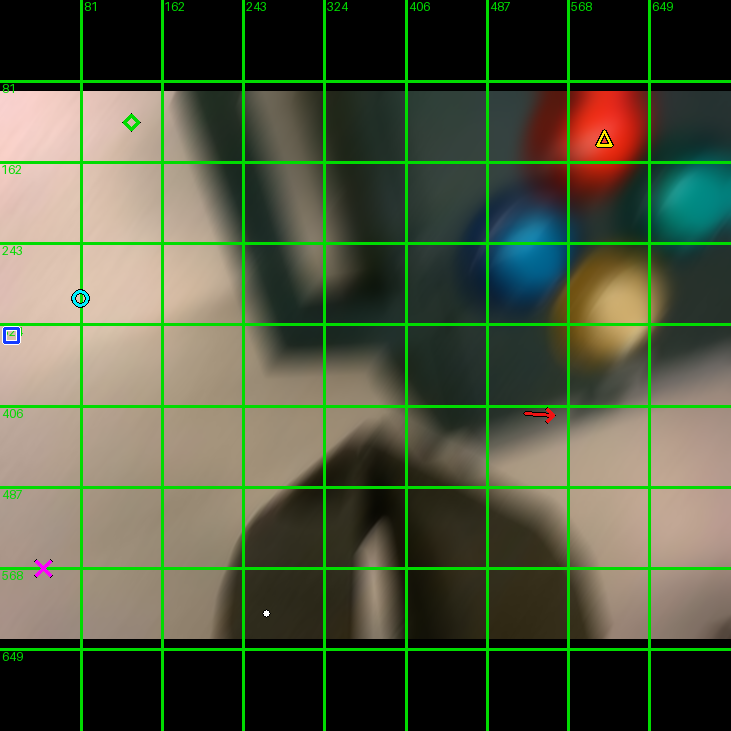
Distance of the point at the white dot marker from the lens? around 68 millimetres
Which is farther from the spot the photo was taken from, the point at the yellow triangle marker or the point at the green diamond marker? the point at the green diamond marker
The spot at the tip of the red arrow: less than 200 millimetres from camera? yes
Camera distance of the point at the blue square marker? around 195 millimetres
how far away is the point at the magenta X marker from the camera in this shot around 228 millimetres
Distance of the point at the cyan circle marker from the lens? around 196 millimetres
